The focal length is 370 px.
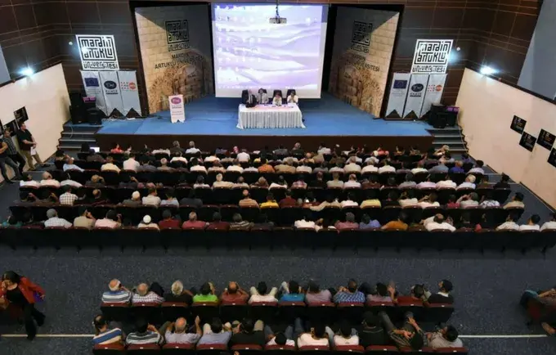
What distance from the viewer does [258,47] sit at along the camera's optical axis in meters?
12.4

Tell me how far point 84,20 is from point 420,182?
10595 mm

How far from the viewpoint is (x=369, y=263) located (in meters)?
6.74

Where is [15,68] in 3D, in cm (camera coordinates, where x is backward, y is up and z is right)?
(-942, 278, -670)

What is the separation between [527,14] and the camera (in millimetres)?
9523

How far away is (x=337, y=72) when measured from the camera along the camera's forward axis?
1477 centimetres

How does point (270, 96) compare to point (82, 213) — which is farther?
point (270, 96)

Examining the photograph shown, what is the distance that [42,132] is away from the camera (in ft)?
34.6

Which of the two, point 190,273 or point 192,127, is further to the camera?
point 192,127

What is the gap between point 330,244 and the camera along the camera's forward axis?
689cm

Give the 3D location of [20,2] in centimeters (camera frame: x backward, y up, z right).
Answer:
(-955, 453, -665)

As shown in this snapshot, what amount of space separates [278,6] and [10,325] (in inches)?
414

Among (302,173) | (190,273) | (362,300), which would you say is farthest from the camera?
(302,173)

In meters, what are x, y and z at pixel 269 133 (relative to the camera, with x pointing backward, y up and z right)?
(-11.34, 1.34, -0.26)

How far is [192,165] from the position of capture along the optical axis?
27.9 feet

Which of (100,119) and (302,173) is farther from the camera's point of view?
(100,119)

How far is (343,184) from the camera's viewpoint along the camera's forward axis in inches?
310

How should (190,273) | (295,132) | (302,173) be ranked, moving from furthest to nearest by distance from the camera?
(295,132)
(302,173)
(190,273)

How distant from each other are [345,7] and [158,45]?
6.87 metres

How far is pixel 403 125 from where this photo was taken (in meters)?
12.2

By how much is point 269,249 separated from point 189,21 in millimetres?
9898

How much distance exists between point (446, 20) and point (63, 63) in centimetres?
1204

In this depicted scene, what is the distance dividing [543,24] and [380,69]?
4510mm
